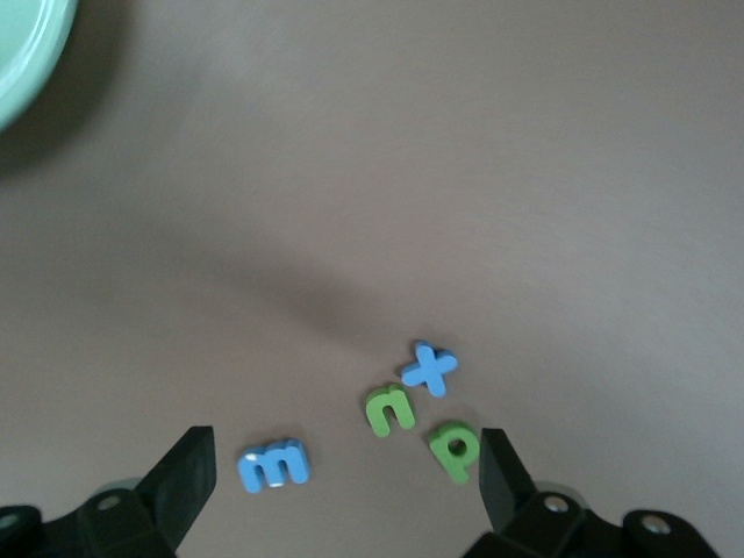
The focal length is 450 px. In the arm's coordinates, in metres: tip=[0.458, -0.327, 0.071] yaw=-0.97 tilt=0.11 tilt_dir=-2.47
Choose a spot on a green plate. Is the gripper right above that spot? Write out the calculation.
Green plate: pixel (35, 26)
Going straight down, the gripper lands at: (355, 370)
Offset right in the picture ~ -0.122 m
Offset up in the picture ~ 0.161 m
Picture right, in the arm's axes = (cos(yaw), sin(yaw)) = (cos(-0.97), sin(-0.97)) = (0.565, -0.825)
Picture up, in the arm's axes = (-sin(yaw), cos(yaw)) = (0.825, 0.565)
Move = offset right * picture right + offset up * picture up = -0.122 * (0.565, -0.825) + 0.161 * (0.825, 0.565) = (0.064, 0.192) m
Target = tip + move = (0.458, -0.327) + (0.064, 0.192) = (0.522, -0.135) m
Length of the move = sqrt(0.064**2 + 0.192**2) = 0.202 m
Lined up (within 0.02 m)? 0.202 >= 0.02, so no
